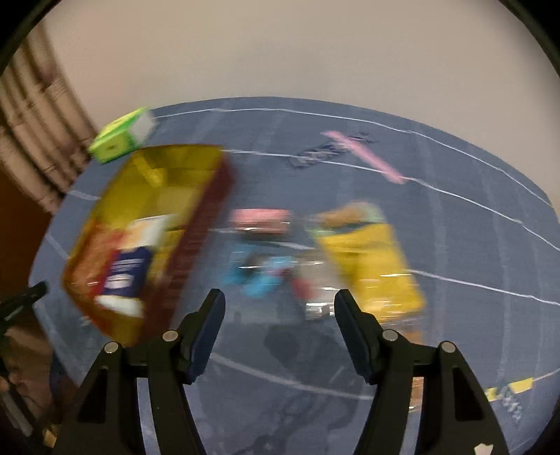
**How far into the scene is the spot at [261, 55], counting from the camera in inches? Round it. Return JSON.**
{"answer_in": 11}

**Using depth, how far is the spot at [148, 238] from the spot at [247, 246] in inches? Round it. Return JSON.**
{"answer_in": 4}

**For this image, determine the depth of the spot at [247, 246]. (Unit: inches) Round it. Return JSON.**
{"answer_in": 8}

**Is the spot at [273, 257] or is the spot at [274, 132] the farther one from the camera? Return JSON.**
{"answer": "spot at [274, 132]"}

**whats closer to the camera the spot at [237, 140] or the spot at [364, 231]
Return JSON.**
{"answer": "spot at [364, 231]"}

